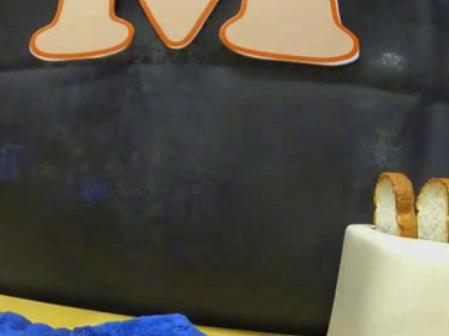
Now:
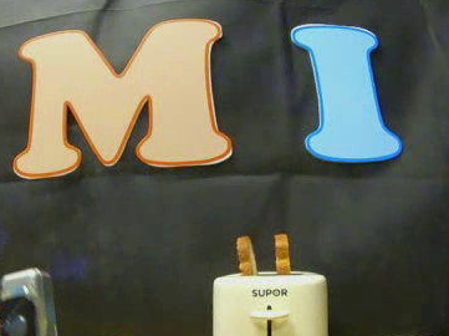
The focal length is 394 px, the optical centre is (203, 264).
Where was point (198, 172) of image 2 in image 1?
[307, 73]
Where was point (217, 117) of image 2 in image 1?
[339, 9]
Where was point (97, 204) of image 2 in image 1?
[151, 101]
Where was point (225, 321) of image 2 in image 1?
[400, 317]
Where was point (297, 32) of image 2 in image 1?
out of view
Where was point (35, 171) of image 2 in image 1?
[61, 50]
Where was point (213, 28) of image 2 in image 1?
out of view
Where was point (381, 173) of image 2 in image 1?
out of view
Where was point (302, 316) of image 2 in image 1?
out of view
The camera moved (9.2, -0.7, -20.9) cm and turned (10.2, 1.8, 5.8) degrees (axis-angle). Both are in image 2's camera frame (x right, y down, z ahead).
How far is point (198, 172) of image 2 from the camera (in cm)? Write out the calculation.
Match in image 1: (307, 73)
Lens distortion: too large to triangulate
Estimated depth ≈ 62.6 cm
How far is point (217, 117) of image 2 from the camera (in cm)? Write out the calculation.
Match in image 1: (339, 9)
Lens distortion: too large to triangulate
Estimated depth ≈ 61.4 cm
